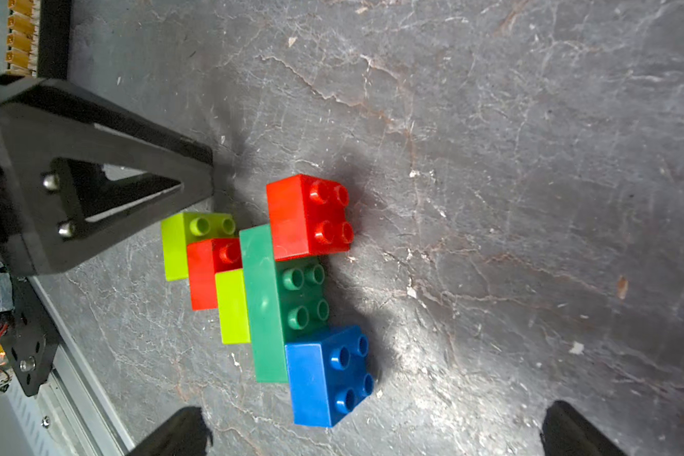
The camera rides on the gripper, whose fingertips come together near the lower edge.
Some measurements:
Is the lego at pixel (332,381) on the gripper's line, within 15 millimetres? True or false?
false
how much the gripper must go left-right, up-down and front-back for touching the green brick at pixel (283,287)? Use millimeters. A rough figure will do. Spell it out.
left: thirty-nine millimetres, up: three millimetres, forward: sixty-three millimetres
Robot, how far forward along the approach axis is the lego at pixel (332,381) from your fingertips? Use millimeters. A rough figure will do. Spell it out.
thirty-eight millimetres
